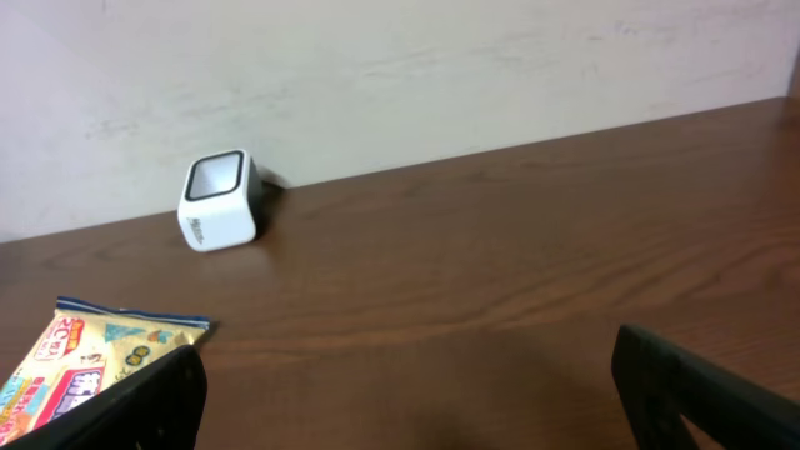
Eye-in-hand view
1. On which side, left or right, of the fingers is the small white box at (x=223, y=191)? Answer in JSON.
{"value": "left"}
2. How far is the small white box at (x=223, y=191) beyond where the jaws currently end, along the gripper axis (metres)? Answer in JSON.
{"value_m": 0.378}
